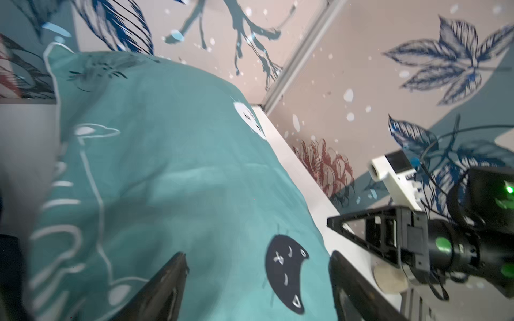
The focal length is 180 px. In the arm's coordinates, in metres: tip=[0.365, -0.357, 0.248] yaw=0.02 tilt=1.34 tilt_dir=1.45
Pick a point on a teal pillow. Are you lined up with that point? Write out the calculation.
Teal pillow: pixel (172, 178)
Spot straight below the gripper: (203, 296)
Offset right in the picture ~ -0.055 m
Offset up in the picture ~ 0.082 m
Picture right, in the arm's axes = (cos(yaw), sin(yaw)) = (cos(0.02), sin(0.02)) = (1.000, 0.020)
Picture up, in the arm's axes = (-sin(yaw), cos(yaw)) = (-0.020, 1.000)
Move = offset right * picture right + offset up * picture up = -0.055 * (1.000, 0.020) + 0.082 * (-0.020, 1.000) = (-0.057, 0.081) m
New position = tip + move = (0.365, -0.357) + (-0.057, 0.081) = (0.308, -0.276) m
Length of the move = sqrt((-0.057)**2 + 0.081**2) = 0.099 m
Lined up (within 0.02 m)? 0.099 >= 0.02, so no
